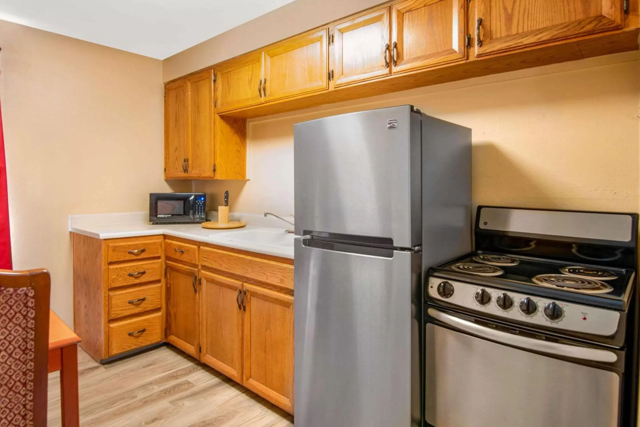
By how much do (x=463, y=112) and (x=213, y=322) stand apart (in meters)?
1.88

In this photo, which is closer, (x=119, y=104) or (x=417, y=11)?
(x=417, y=11)

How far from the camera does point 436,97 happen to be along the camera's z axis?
1946 millimetres

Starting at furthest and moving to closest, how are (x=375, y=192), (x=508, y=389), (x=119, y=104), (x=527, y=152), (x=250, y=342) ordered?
(x=119, y=104), (x=250, y=342), (x=527, y=152), (x=375, y=192), (x=508, y=389)

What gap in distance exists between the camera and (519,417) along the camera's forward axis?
3.67 feet

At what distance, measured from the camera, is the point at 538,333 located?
109 cm

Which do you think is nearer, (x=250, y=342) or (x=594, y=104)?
(x=594, y=104)

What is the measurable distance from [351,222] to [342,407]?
2.52 feet

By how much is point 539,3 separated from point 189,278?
237cm

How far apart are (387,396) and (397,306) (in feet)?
1.13

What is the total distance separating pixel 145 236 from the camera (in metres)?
2.61

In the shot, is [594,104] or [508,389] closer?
[508,389]

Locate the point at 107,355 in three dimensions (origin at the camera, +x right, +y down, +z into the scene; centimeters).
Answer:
(-143, 96, 246)

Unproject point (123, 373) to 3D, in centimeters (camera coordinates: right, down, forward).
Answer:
(-127, 103, 236)

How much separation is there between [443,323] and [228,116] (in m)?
2.26

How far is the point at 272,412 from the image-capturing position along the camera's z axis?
6.50 ft

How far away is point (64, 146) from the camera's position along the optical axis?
2791 mm

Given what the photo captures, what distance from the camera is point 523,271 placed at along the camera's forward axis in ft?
4.51

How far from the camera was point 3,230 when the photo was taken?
2455 millimetres

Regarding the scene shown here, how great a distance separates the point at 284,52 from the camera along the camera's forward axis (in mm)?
2271

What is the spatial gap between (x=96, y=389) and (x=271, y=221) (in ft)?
4.97

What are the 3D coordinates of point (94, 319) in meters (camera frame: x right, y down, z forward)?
(-1.57, 0.74, 2.54)

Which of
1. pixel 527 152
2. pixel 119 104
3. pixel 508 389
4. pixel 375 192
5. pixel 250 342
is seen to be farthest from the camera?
pixel 119 104
